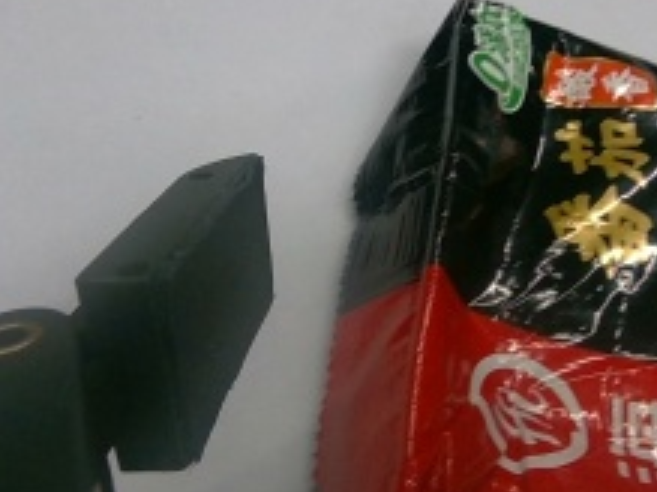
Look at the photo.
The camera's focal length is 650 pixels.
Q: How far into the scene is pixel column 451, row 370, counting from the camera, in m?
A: Somewhere near 0.118 meters.
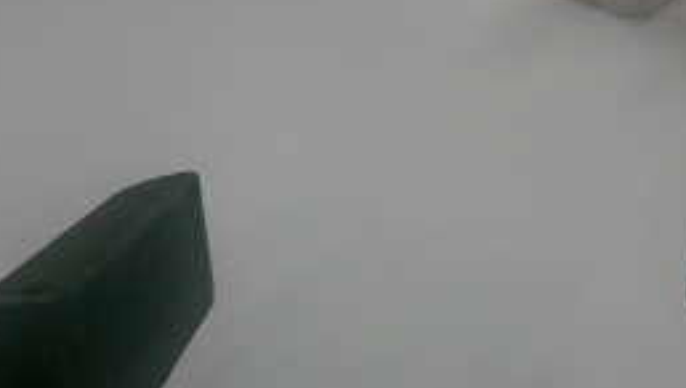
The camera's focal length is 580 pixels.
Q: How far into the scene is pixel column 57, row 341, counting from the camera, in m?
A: Somewhere near 0.065 meters.
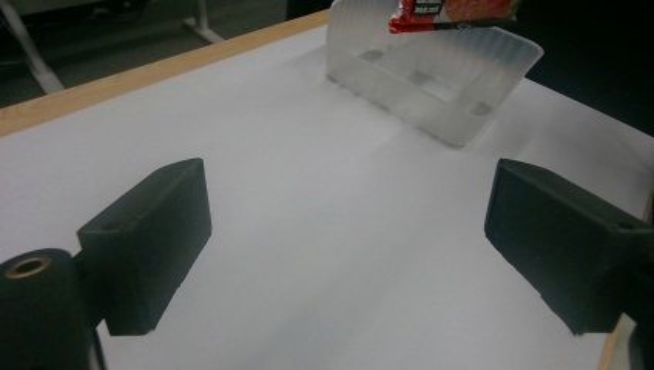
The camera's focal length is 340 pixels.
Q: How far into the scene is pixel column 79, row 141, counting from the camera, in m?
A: Somewhere near 0.324 meters.
